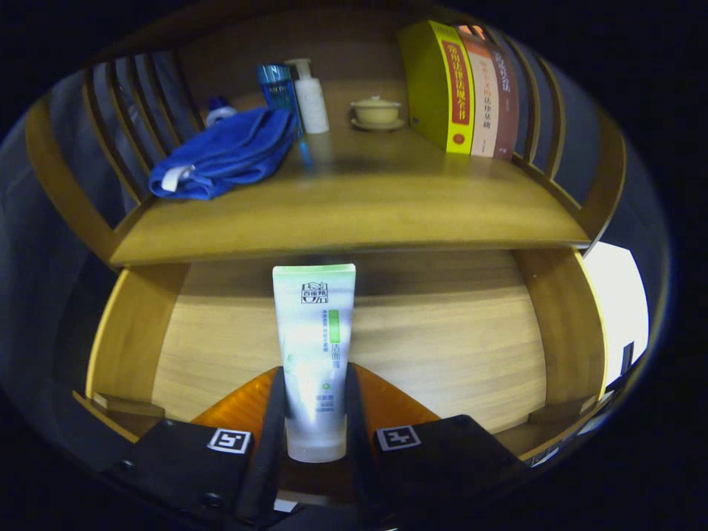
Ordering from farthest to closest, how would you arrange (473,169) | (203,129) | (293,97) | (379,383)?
(203,129) > (293,97) > (473,169) > (379,383)

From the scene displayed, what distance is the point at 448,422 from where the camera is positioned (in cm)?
6.5

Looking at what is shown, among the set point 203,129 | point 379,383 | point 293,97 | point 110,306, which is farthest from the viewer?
point 203,129

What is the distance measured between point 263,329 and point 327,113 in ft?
1.368

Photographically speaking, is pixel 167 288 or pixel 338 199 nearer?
pixel 338 199

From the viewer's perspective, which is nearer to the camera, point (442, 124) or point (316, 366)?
point (316, 366)

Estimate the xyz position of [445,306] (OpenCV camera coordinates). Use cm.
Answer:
(10.5, 5.1, 25.8)

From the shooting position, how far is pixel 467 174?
23.1 cm

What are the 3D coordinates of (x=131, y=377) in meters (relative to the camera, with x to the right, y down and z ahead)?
(-0.251, 0.151, 0.157)

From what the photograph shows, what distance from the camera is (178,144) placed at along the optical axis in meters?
0.273

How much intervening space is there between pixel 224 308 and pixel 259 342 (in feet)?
0.248

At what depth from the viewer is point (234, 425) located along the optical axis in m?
0.065

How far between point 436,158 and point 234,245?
25.4 centimetres

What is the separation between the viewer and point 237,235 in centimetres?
17.8

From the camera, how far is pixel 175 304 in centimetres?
27.1

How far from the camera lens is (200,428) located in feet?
0.167

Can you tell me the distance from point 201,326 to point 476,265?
36.7 centimetres

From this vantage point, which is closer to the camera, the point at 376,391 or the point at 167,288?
the point at 376,391

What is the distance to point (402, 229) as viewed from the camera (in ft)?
0.560

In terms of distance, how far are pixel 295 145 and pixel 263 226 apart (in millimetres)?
214

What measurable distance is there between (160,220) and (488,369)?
0.412 meters

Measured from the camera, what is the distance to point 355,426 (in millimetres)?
73

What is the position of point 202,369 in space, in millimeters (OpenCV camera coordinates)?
(-170, 139, 212)
